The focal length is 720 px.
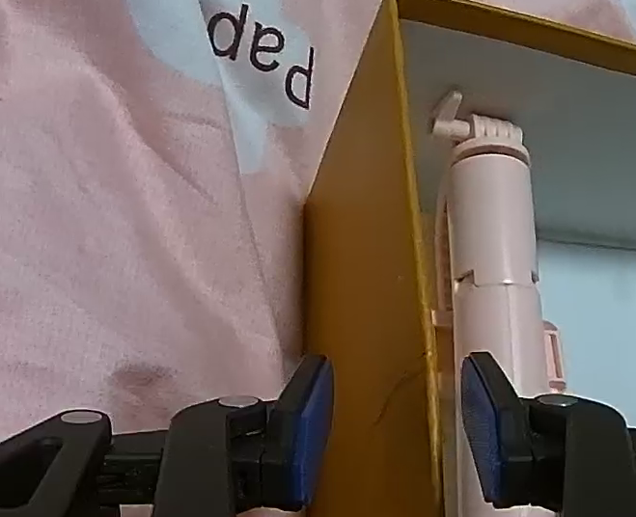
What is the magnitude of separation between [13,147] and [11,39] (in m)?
0.052

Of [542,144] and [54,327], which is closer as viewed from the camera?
[54,327]

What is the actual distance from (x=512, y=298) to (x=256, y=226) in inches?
3.45

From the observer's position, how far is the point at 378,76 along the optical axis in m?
0.191

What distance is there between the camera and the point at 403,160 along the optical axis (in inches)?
6.53

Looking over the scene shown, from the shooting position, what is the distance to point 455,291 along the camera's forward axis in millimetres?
212

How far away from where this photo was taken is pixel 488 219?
217mm

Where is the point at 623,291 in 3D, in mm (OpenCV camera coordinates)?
(137, 17, 305)

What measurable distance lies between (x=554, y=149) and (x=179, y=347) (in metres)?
0.155

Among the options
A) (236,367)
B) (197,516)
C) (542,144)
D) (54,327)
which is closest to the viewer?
(197,516)

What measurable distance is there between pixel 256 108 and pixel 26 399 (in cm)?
14.8

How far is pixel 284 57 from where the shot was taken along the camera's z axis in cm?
26.9

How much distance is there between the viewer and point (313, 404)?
124 millimetres

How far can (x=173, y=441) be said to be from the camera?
0.306 feet

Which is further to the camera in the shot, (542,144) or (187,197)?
(542,144)

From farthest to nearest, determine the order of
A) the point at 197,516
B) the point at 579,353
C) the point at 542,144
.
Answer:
the point at 579,353, the point at 542,144, the point at 197,516

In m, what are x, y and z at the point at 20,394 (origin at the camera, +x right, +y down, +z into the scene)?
(-0.069, 0.032, 0.154)

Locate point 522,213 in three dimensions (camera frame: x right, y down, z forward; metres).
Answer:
(0.065, -0.014, 0.223)

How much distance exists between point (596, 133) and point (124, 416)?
188 mm

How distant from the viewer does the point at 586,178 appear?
0.271m

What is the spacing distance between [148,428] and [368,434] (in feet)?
0.179

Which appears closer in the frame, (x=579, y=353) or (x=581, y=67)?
(x=581, y=67)

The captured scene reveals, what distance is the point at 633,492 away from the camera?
2.93 inches
